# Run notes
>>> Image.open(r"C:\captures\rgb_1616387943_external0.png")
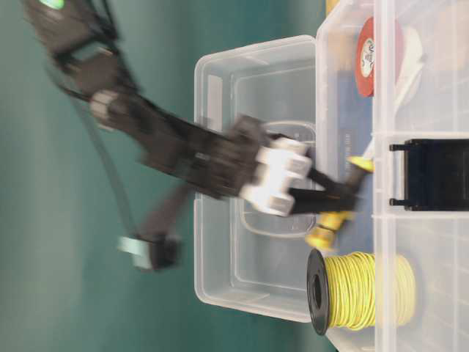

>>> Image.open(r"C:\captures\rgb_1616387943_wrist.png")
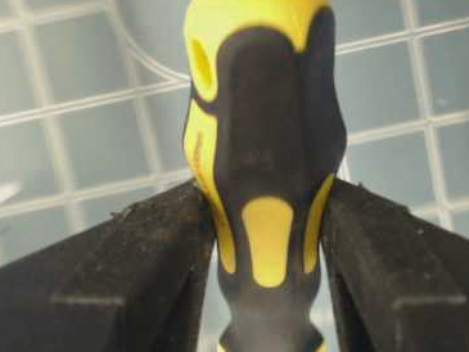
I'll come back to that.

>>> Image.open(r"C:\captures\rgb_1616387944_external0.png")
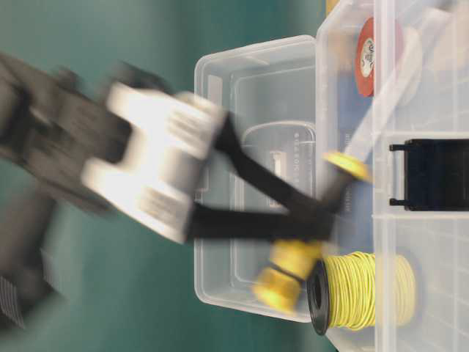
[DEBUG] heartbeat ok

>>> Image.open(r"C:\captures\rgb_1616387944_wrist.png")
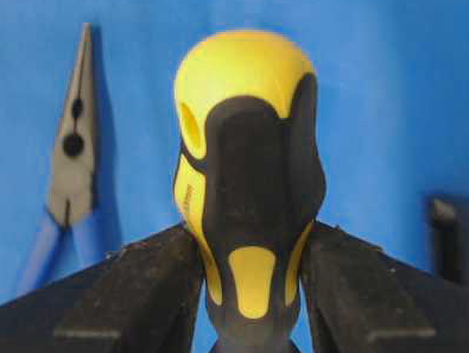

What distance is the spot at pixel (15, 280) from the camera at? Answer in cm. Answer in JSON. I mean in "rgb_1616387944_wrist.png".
{"result_cm": 32.5}

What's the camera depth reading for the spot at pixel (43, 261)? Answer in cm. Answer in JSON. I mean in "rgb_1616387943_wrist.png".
{"result_cm": 10.5}

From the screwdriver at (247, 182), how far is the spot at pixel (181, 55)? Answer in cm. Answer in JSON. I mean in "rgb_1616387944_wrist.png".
{"result_cm": 20.2}

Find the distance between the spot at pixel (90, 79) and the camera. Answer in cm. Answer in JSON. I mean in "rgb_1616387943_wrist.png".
{"result_cm": 23.0}

